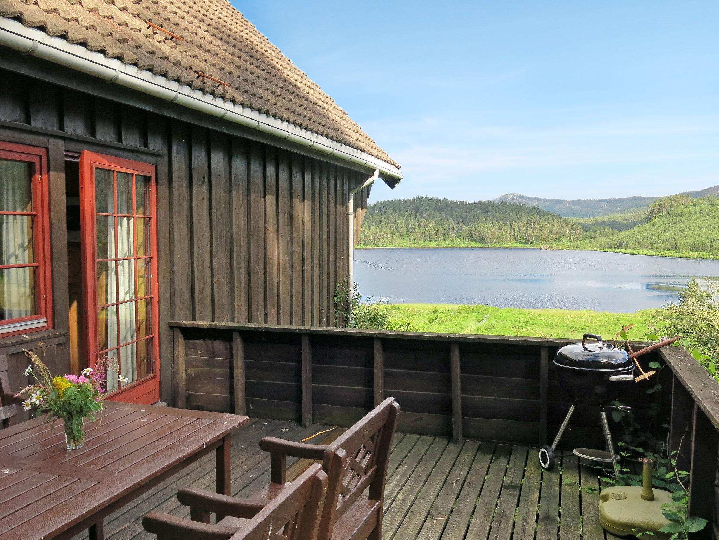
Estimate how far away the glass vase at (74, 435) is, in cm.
192.9
